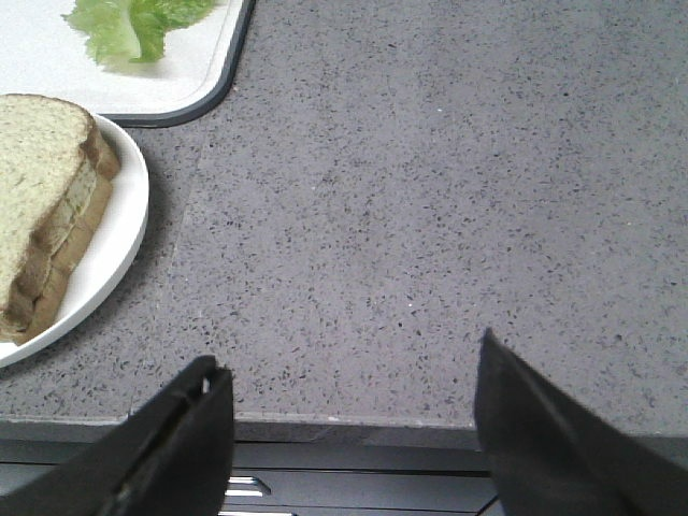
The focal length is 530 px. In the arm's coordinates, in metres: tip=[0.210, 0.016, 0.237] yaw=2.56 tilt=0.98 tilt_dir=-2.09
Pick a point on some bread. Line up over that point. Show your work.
Bread: pixel (58, 163)
Going straight down, the gripper lands at: (382, 505)
Offset right in the picture ≈ -0.165 m
Offset up in the picture ≈ 0.163 m
Picture right, in the arm's axes = (cos(yaw), sin(yaw)) = (cos(2.56), sin(2.56)) = (-0.836, 0.549)
Picture up, in the arm's axes = (-sin(yaw), cos(yaw)) = (-0.549, -0.836)
Move = offset right × picture right + offset up × picture up = -0.165 × (-0.836, 0.549) + 0.163 × (-0.549, -0.836) = (0.048, -0.227) m
New position = tip + move = (0.210, 0.016) + (0.048, -0.227) = (0.258, -0.211) m
Length of the move = √(0.048² + (-0.227)²) = 0.232 m
Already lined up (within 0.02 m)? 0.232 ≥ 0.02, so no
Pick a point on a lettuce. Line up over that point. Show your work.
Lettuce: pixel (125, 29)
Going straight down, the gripper lands at: (382, 505)
Offset right in the picture ≈ -0.162 m
Offset up in the picture ≈ 0.299 m
Picture right, in the arm's axes = (cos(yaw), sin(yaw)) = (cos(2.56), sin(2.56)) = (-0.836, 0.549)
Picture up, in the arm's axes = (-sin(yaw), cos(yaw)) = (-0.549, -0.836)
Move = offset right × picture right + offset up × picture up = -0.162 × (-0.836, 0.549) + 0.299 × (-0.549, -0.836) = (-0.029, -0.339) m
New position = tip + move = (0.210, 0.016) + (-0.029, -0.339) = (0.181, -0.323) m
Length of the move = √((-0.029)² + (-0.339)²) = 0.340 m
Already lined up (within 0.02 m)? 0.340 ≥ 0.02, so no
